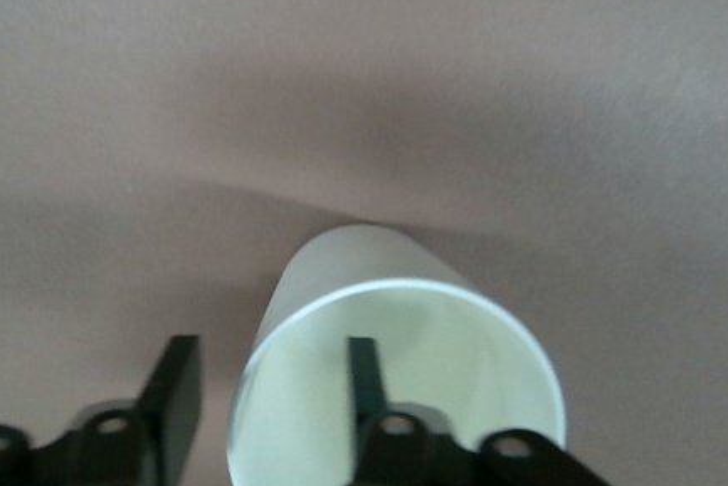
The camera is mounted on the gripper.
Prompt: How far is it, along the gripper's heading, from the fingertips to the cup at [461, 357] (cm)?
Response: About 4.5 centimeters along the axis.

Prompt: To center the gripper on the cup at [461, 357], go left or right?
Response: I'd say right.

